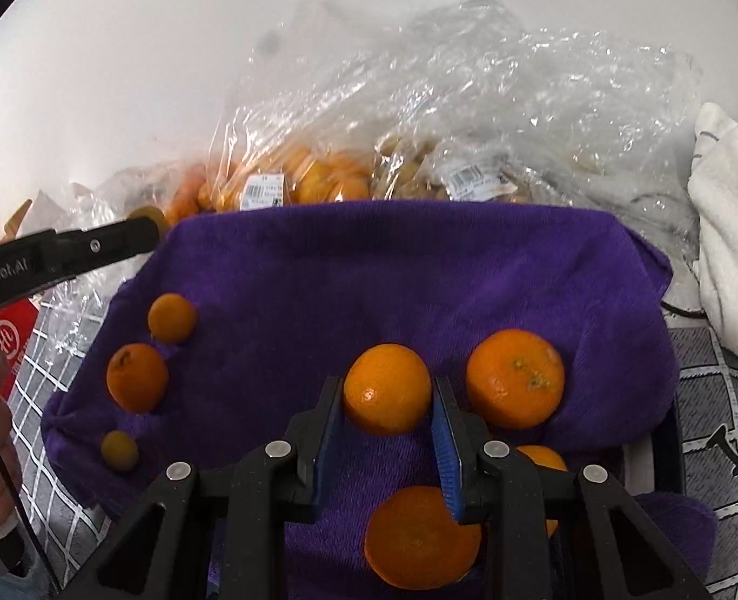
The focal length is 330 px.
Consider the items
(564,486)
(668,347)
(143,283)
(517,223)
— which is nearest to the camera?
(564,486)

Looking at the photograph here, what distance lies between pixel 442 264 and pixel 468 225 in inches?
1.07

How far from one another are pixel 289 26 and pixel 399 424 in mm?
323

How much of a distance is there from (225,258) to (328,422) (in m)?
0.18

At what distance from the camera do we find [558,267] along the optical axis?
0.523 feet

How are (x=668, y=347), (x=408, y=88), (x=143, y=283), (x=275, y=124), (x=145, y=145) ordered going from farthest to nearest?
(x=145, y=145), (x=275, y=124), (x=408, y=88), (x=143, y=283), (x=668, y=347)

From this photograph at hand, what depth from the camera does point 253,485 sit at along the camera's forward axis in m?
0.06

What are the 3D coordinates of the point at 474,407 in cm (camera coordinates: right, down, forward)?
(4.1, 4.3, 12.3)

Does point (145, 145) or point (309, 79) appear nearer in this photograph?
point (309, 79)

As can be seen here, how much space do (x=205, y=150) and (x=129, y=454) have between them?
0.36m

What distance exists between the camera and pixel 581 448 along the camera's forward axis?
0.10 m

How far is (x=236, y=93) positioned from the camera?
266mm

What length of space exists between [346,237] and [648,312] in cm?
17.5

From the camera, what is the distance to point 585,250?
152 millimetres

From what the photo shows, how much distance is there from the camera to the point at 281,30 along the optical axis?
0.740ft

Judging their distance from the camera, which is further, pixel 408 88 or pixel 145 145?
pixel 145 145

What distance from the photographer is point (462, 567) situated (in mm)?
78

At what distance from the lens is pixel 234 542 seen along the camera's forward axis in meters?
0.05

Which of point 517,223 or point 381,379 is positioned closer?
point 381,379

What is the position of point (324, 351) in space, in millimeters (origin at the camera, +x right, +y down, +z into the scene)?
(-23, 27, 173)

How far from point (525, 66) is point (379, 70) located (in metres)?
0.12

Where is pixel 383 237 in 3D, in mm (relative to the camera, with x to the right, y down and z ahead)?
(9, -38, 199)

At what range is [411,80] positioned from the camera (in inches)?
9.26
